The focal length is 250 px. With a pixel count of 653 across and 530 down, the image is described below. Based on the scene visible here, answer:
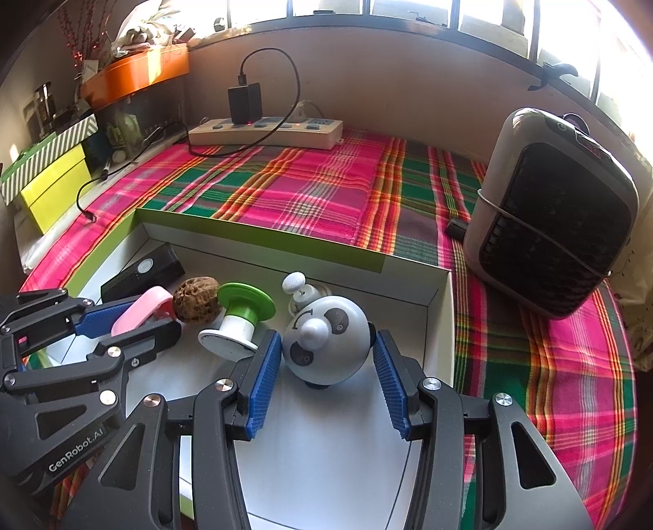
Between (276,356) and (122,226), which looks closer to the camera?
(276,356)

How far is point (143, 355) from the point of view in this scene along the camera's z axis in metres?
0.09

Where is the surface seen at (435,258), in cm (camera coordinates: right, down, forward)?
(8.4, -1.1, 17.9)

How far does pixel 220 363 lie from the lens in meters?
0.12

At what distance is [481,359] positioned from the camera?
0.407 ft

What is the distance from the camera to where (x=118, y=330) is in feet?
0.33

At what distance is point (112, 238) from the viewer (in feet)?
0.47

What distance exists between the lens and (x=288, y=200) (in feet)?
0.71

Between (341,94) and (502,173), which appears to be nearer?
(502,173)

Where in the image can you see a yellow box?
(53, 188)

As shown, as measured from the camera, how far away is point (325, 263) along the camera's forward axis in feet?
0.47

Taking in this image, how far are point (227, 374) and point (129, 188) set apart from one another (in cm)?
31.2

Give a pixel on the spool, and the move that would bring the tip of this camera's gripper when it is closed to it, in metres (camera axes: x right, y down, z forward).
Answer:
(236, 321), offset (-0.042, -0.014, -0.019)

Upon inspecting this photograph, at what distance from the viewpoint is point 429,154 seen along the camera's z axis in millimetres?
323

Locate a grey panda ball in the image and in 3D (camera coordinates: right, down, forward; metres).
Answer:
(326,342), at (0.001, 0.031, 0.107)

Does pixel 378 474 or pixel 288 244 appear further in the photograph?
pixel 288 244

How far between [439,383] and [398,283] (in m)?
0.07

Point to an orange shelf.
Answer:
(135, 73)

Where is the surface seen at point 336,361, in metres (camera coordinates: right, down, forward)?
(0.005, 0.039, 0.106)

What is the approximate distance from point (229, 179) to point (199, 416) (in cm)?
25.2

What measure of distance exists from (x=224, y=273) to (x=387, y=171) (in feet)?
0.71
